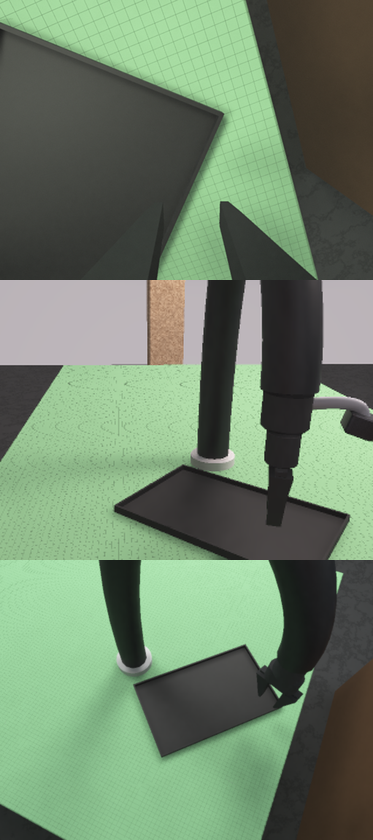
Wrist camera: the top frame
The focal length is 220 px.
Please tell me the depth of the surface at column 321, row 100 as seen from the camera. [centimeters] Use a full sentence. The surface at column 321, row 100 has a depth from the camera of 61.8 cm.
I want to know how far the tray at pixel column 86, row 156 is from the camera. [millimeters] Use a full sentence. The camera is separated from the tray at pixel column 86, row 156 by 199 mm.
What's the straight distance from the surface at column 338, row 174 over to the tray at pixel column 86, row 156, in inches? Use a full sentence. The vector from the surface at column 338, row 174 to the tray at pixel column 86, row 156 has a length of 29.2 in.
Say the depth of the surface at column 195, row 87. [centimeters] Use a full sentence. In this image, the depth of the surface at column 195, row 87 is roughly 18.7 cm.
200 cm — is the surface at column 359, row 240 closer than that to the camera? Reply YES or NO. YES
